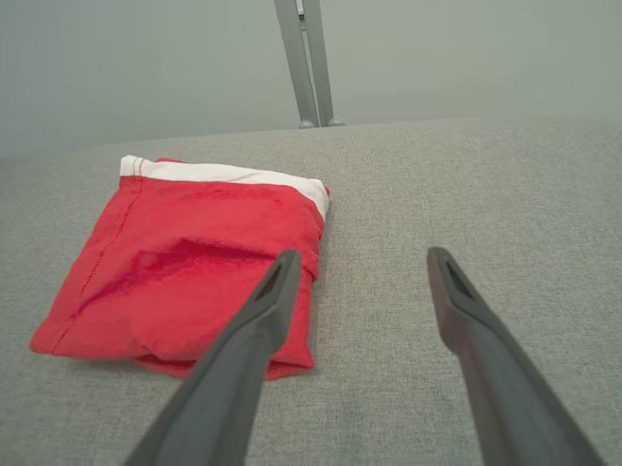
What is the distance between the camera and point (530, 71)?
=> 56.5 cm
Tell me the distance from the viewpoint to point (7, 130).
=> 83.4 cm
How far apart are point (328, 269) and point (7, 130) in real space, point to point?
=> 100.0 cm
What depth would a depth sensor at the camera report for point (328, 269)?
=> 23.8 cm
Measure the straight-line distance from point (68, 123) to point (273, 293).
=> 94.4 cm
